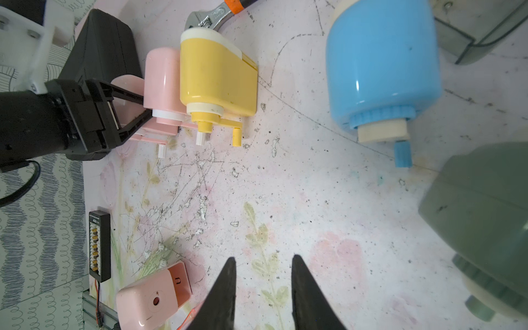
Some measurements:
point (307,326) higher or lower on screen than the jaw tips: lower
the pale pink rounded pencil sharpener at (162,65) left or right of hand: left
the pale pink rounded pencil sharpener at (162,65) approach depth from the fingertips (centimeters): 15.5
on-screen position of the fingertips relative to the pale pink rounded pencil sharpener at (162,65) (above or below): below
